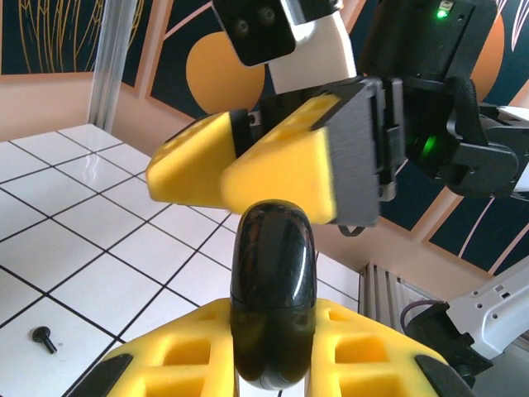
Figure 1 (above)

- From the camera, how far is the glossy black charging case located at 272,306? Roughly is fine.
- around 68mm
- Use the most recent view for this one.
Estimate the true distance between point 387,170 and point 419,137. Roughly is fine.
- around 104mm
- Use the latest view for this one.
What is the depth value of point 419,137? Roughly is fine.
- around 244mm
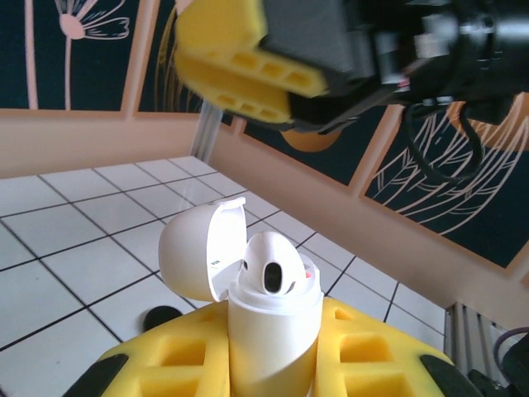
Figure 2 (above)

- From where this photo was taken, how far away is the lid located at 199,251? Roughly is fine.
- around 66mm
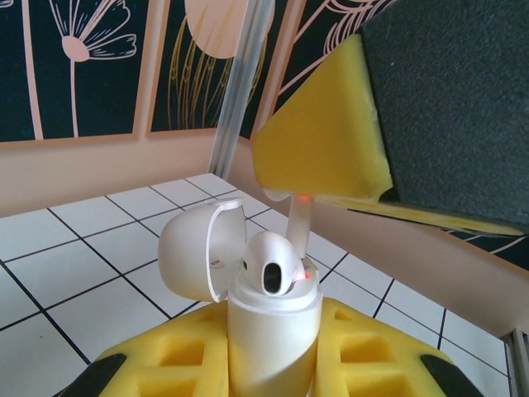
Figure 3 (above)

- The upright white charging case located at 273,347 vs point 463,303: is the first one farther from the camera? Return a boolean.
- false
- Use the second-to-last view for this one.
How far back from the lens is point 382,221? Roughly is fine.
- around 738mm
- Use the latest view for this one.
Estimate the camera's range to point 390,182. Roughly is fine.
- around 61mm
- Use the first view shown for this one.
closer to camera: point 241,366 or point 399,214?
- point 241,366
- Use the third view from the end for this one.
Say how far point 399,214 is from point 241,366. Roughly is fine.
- around 688mm
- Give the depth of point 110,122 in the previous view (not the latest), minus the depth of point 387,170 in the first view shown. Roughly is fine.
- 486mm
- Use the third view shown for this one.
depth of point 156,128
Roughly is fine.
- around 658mm
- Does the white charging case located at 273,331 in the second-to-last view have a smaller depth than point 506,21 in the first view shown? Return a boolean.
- true
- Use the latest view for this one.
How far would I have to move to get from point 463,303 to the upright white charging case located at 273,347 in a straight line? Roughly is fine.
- around 723mm
